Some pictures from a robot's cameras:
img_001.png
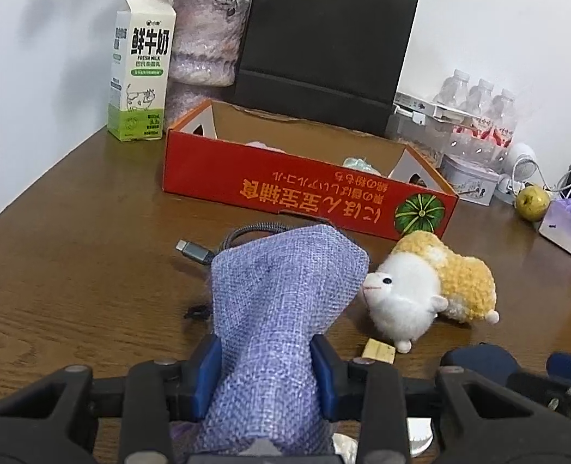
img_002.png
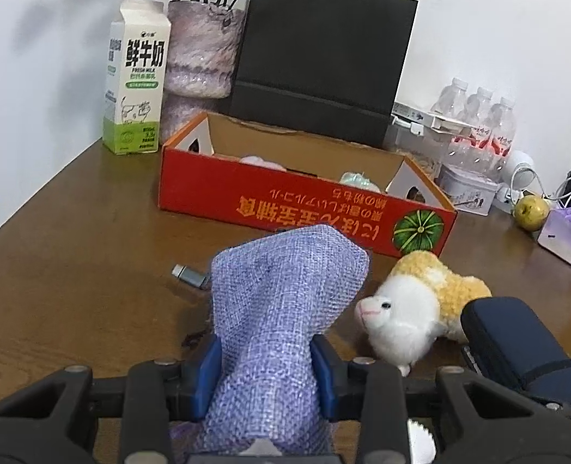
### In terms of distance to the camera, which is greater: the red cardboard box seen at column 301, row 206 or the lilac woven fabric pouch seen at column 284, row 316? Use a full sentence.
Of the red cardboard box seen at column 301, row 206 and the lilac woven fabric pouch seen at column 284, row 316, the camera is farther from the red cardboard box.

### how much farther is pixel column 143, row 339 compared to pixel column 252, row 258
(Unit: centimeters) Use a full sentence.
Compared with pixel column 252, row 258, pixel column 143, row 339 is farther from the lens by 6.5 centimetres.

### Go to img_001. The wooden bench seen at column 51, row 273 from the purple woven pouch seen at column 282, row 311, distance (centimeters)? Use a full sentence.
The wooden bench seen at column 51, row 273 and the purple woven pouch seen at column 282, row 311 sit about 21.1 centimetres from each other.

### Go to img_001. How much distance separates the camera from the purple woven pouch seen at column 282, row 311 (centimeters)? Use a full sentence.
From where the picture was taken, the purple woven pouch seen at column 282, row 311 is about 14.1 centimetres away.

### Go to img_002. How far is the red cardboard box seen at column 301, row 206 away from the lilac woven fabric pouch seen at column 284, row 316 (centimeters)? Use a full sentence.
distance from the red cardboard box seen at column 301, row 206 to the lilac woven fabric pouch seen at column 284, row 316 is roughly 28.4 centimetres

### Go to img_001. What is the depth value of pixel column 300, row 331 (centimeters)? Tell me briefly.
The depth of pixel column 300, row 331 is 13.4 centimetres.

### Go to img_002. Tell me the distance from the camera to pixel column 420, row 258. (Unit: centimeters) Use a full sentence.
Measured from the camera, pixel column 420, row 258 is 32.1 centimetres away.

